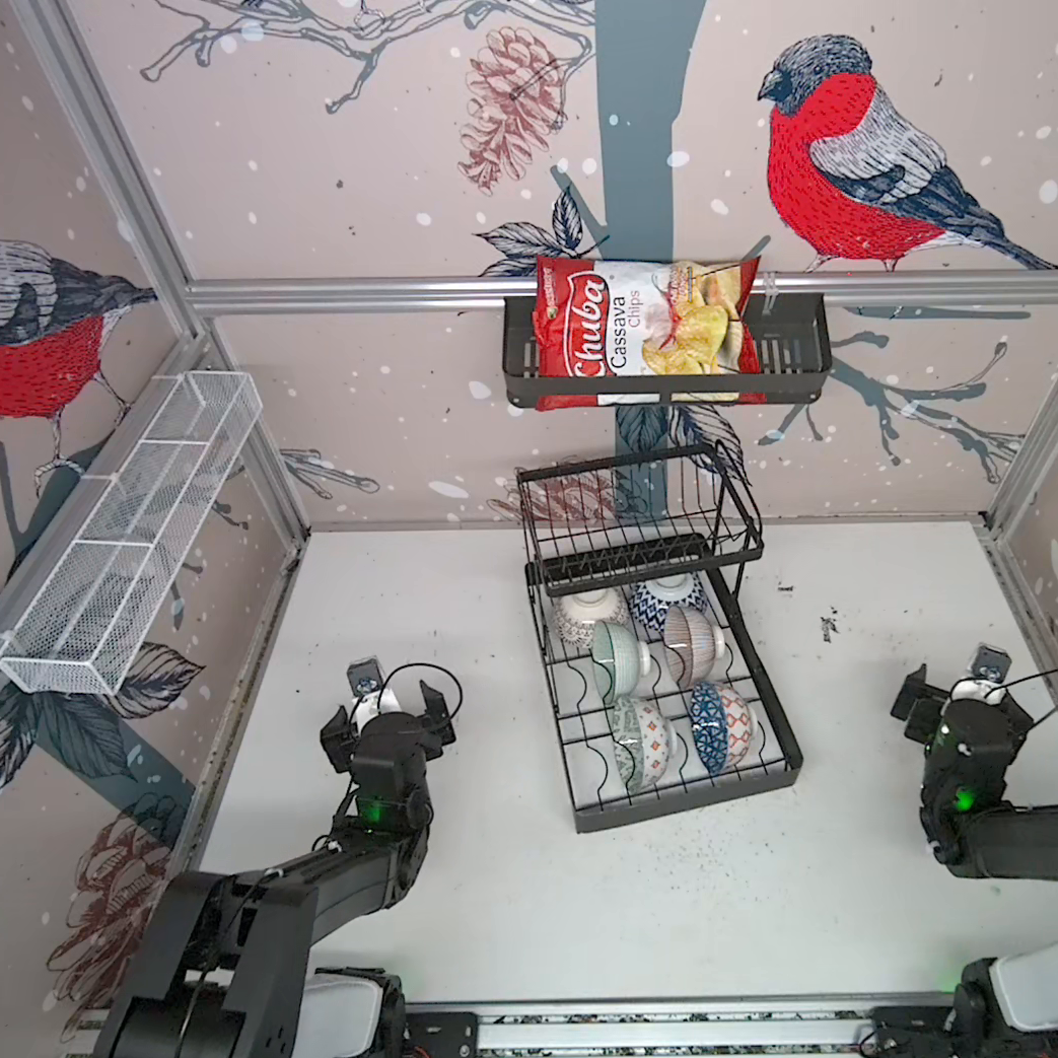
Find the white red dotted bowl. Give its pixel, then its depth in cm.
(579, 615), 103.5 cm
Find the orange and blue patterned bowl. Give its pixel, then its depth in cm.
(653, 598), 104.7 cm
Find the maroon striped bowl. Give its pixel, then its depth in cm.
(693, 646), 95.1 cm
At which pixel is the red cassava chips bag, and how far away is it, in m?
(596, 316), 0.888 m
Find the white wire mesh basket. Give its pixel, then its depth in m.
(73, 629), 0.709 m
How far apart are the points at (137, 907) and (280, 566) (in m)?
0.553
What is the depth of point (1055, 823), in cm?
56.7
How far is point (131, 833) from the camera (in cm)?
86.2
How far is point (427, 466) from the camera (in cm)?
119.4
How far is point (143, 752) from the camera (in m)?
0.887
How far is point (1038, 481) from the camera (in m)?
1.172
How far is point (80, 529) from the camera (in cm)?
73.0
